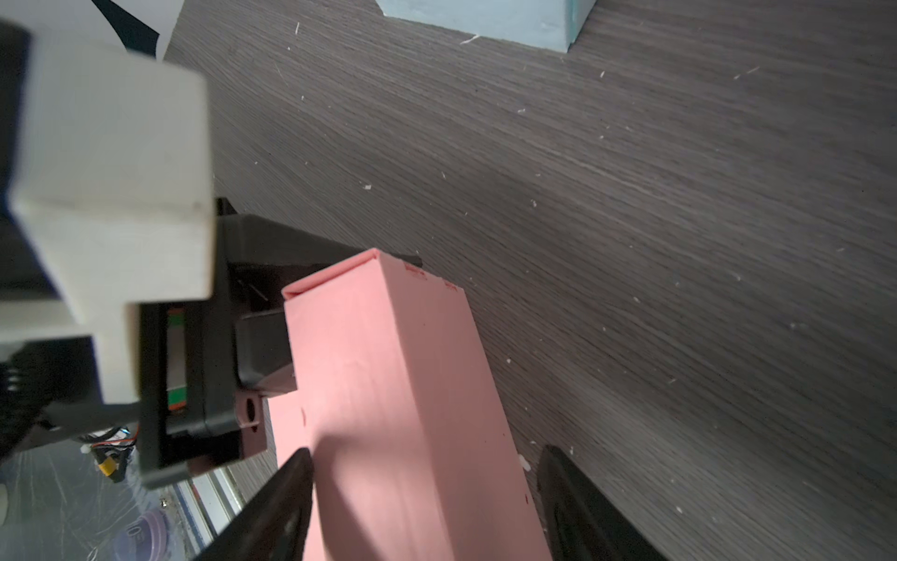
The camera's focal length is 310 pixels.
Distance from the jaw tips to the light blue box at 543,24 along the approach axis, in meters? Around 0.144 m forward.
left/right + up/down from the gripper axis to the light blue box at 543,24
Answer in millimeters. The sideways and vertical offset from the gripper's axis to the light blue box at 543,24 is 64 mm to the right and 127 mm up.
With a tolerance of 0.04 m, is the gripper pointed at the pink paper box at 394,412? yes
